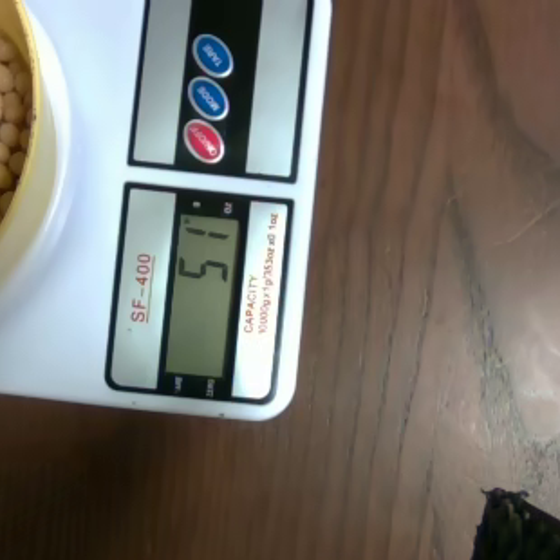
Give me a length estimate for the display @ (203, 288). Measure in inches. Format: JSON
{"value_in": 2.1}
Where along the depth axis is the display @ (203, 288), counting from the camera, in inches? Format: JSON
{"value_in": 7.7}
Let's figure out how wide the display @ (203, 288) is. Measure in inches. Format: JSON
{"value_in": 0.8}
